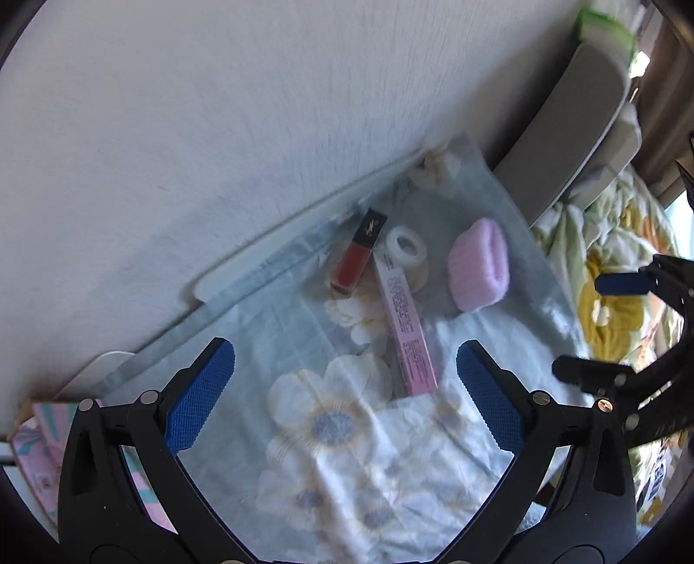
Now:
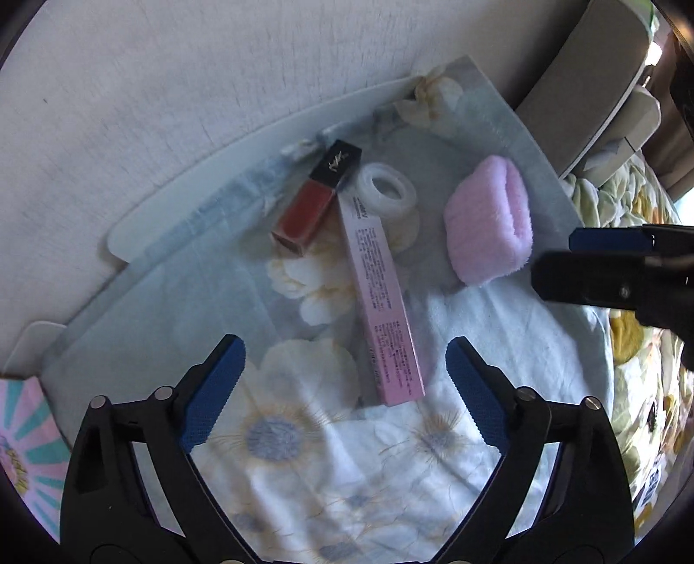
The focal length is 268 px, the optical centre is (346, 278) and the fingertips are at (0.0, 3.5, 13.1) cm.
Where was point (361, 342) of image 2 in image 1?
[393, 355]
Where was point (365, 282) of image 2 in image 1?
[395, 314]
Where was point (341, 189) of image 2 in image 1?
[375, 248]
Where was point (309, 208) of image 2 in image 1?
[354, 264]
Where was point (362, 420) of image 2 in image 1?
[395, 408]
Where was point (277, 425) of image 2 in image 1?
[336, 416]
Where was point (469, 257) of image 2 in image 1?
[464, 293]
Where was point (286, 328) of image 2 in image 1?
[341, 347]
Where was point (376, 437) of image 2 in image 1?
[405, 420]
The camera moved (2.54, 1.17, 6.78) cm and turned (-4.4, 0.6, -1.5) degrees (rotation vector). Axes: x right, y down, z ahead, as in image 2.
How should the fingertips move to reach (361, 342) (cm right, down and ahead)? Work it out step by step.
Match in image 1: (393, 355)
Lens distortion: small
Without the rotation = (393, 355) rotated by (4.4, -0.6, 1.5) degrees = (388, 334)
Shift in x = 388 − 361 = 27 px
Pixels from centre = 388 − 346 = 42 px
Depth = (focal length × move right − pixels from centre × move ahead) / shift = (268 × 2.54 − 42 × 6.78) / 27 = (680.72 − 284.76) / 27 = 395.96 / 27 = 14.7 cm
Right of the camera = (x − centre x) × depth / focal length = (361 − 346) × 14.7 / 268 = 0.8 cm
Down from the camera = (y − centre y) × depth / focal length = (342 − 278) × 14.7 / 268 = 3.5 cm
From the fingertips = (right, down, depth) − fingertips = (0.8, 3.5, 14.7) − (0.0, 3.5, 13.1) = (0.8, 0.0, 1.6) cm
Between the fingers? no
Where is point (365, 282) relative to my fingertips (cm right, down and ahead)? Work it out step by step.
Match in image 1: (395, 314)
Lens distortion: too large to triangulate
Depth ≈ 14.1 cm
Right of the camera = (x − centre x) × depth / focal length = (365 − 346) × 14.1 / 268 = 1.0 cm
Down from the camera = (y − centre y) × depth / focal length = (282 − 278) × 14.1 / 268 = 0.2 cm
From the fingertips = (right, down, depth) − fingertips = (1.0, 0.2, 14.1) − (0.0, 3.5, 13.1) = (1.0, -3.3, 1.0) cm
Between the fingers? no
